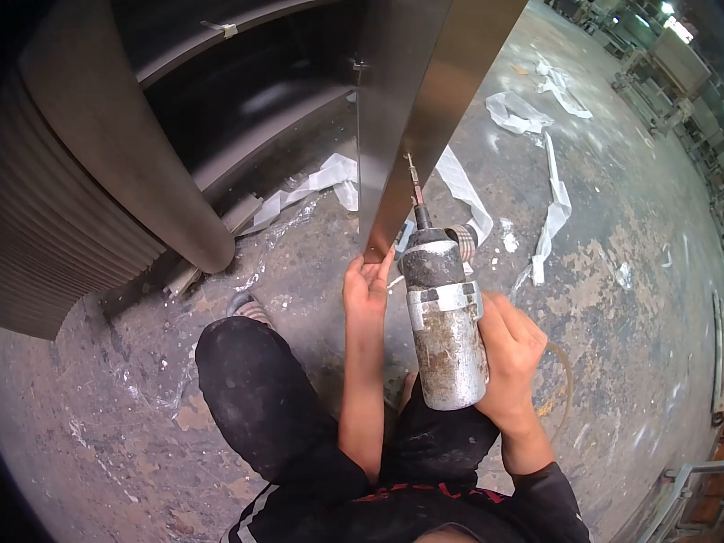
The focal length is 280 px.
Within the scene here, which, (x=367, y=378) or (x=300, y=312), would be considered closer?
(x=367, y=378)

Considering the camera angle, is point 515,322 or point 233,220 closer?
point 515,322

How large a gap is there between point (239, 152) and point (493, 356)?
0.586 metres

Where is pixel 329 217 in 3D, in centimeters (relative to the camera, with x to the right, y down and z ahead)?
(-9.3, -15.3, 77.6)

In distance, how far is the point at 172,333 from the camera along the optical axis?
645mm

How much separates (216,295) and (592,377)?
129.9 cm

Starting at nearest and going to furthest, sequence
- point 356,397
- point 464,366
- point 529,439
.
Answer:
1. point 464,366
2. point 529,439
3. point 356,397

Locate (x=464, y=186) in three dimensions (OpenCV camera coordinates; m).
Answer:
(0.338, -0.288, 0.860)

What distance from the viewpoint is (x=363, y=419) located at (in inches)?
14.06

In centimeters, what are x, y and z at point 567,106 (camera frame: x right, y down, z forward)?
(130.4, -110.3, 120.7)

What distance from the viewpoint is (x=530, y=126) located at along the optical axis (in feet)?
3.238

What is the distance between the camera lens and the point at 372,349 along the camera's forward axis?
1.249 feet

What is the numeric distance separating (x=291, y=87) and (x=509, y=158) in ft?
2.805

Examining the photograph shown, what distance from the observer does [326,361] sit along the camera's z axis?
0.675 metres

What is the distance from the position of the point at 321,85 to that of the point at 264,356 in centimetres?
68.2

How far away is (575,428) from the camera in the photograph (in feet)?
2.157

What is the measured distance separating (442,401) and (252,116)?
679 mm

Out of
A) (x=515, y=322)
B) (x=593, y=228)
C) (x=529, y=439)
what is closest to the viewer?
(x=515, y=322)

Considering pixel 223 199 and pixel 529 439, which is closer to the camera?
pixel 529 439

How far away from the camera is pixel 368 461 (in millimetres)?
338

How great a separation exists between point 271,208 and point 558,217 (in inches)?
40.45

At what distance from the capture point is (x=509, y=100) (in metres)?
0.957

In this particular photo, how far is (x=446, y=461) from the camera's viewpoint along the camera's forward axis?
0.322m
